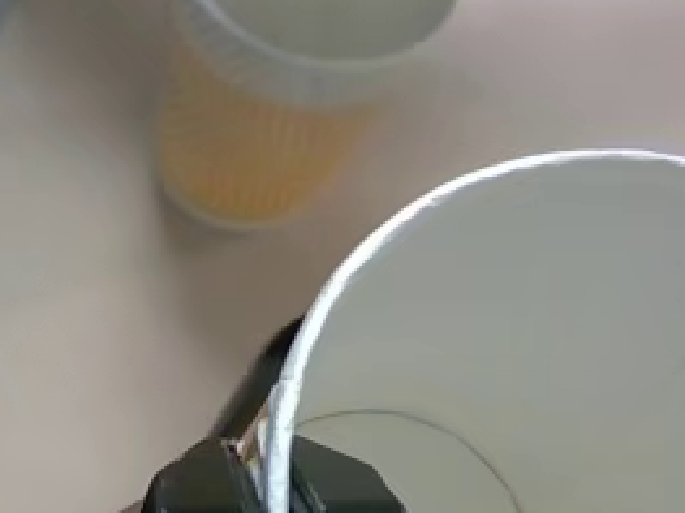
How far is pixel [384, 50] from me, looking through this camera, in millimeters? Return JSON.
Answer:
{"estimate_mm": 281}
How far off is pixel [19, 467] from whoever took this picture, in millimeters? Return JSON.
Answer:
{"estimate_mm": 250}
how far is it pixel [6, 475] to pixel [618, 391]
I need it in millimeters. Return JSON.
Answer:
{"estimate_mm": 169}
